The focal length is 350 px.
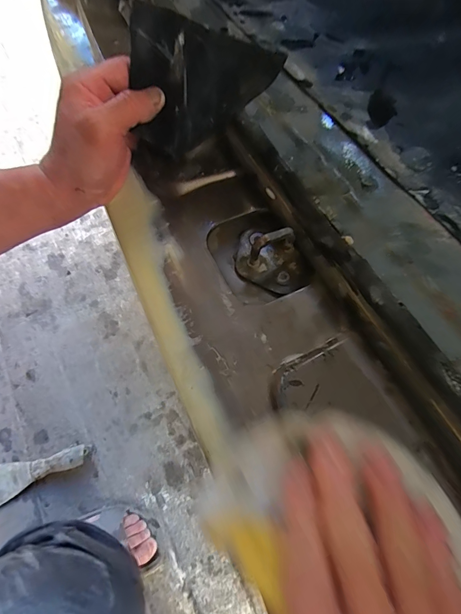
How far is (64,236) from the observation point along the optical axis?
2.909 ft

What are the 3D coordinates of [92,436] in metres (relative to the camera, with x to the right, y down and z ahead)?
(-0.258, 0.242, 0.680)

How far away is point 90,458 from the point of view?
651mm

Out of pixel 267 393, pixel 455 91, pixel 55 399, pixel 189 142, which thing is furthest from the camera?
pixel 55 399

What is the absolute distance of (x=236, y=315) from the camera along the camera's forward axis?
0.253m

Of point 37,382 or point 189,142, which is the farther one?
point 37,382

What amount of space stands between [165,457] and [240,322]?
1.676 ft

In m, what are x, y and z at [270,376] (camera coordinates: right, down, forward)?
(0.026, 0.044, 0.229)

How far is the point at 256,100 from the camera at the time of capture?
296 mm

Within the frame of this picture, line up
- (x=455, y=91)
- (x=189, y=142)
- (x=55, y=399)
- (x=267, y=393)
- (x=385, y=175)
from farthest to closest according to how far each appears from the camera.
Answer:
1. (x=55, y=399)
2. (x=455, y=91)
3. (x=189, y=142)
4. (x=385, y=175)
5. (x=267, y=393)

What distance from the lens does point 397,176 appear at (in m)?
0.254

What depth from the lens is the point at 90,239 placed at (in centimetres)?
88.6

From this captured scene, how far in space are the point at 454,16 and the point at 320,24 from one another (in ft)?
0.627

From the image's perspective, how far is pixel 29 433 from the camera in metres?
0.679

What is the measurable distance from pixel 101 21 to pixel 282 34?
0.882 ft

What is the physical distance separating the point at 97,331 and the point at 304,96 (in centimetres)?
64.2

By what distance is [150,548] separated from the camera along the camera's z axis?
59.1 centimetres

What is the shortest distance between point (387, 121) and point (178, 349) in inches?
9.97

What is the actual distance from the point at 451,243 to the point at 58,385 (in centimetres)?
71.5

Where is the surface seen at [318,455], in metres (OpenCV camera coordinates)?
(0.048, 0.081, 0.197)

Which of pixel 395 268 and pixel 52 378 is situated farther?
pixel 52 378

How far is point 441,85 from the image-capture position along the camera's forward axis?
13.07 inches

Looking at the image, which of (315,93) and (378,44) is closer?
(315,93)
